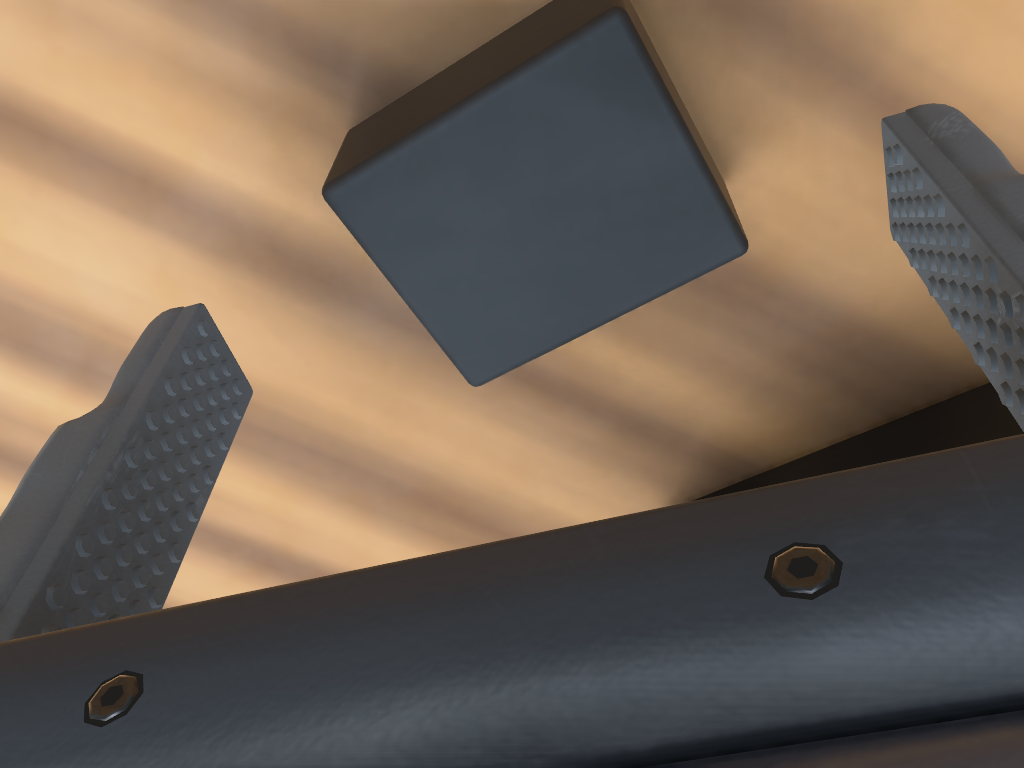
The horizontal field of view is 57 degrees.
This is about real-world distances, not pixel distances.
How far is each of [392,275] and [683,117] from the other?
0.190ft

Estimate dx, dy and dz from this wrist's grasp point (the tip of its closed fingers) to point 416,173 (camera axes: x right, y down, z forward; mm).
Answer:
(-20, -17, 6)

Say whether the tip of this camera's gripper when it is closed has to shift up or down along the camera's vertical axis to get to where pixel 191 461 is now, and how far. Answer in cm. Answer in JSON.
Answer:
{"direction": "down", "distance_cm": 3.1}

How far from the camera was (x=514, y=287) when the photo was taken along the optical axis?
0.568 feet

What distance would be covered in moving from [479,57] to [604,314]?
5.2 centimetres

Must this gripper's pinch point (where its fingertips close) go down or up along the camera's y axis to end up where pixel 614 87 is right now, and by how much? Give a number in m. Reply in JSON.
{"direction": "up", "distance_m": 0.029}

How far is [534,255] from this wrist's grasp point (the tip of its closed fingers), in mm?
15

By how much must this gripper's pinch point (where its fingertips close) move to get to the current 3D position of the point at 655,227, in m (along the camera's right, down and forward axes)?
(0.021, -0.008, 0.011)

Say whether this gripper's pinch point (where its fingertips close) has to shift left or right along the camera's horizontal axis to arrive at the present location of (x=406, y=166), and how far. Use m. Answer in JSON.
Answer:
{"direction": "left", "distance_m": 0.022}

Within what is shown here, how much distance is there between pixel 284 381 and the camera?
22.4 centimetres

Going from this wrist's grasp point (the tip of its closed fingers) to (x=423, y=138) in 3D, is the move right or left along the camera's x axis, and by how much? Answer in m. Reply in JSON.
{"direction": "left", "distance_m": 0.019}

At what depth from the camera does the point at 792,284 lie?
0.21m

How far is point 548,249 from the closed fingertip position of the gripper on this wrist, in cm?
1.5

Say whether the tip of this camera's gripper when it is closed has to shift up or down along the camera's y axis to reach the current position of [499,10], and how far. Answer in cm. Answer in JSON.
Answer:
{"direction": "up", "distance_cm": 5.0}

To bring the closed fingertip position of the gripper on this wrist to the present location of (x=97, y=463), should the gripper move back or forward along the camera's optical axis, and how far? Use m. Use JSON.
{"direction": "back", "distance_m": 0.029}

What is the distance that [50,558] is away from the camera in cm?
11.1

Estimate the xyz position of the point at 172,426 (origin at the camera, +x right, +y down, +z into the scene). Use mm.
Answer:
(-51, 6, 142)

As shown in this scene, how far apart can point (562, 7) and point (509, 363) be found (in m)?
0.07

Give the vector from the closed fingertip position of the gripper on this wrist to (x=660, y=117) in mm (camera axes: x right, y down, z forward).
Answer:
(20, -24, -1)

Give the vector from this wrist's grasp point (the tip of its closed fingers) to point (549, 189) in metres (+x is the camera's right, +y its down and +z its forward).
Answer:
(0.003, -0.014, 0.007)
